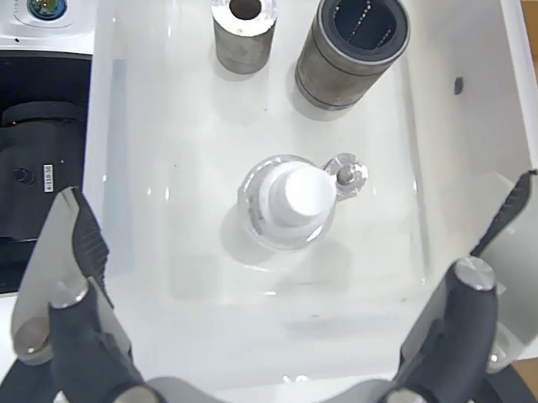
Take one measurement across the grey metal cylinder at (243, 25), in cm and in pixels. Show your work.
Real span ≈ 3.4 cm
Edge pixels: (214, 25), (274, 25)
Span in pixels = 274 − 214 = 60 px
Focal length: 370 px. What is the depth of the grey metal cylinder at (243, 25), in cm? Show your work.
Depth = focal length × real span ÷ span in pixels = 370 × 3.4 ÷ 60 = 21.0 cm
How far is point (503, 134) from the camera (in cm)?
17.7
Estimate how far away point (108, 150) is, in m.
0.143
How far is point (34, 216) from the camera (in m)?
0.525
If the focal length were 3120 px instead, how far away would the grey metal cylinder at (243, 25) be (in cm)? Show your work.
Depth = focal length × real span ÷ span in pixels = 3120 × 3.4 ÷ 60 = 176.8 cm
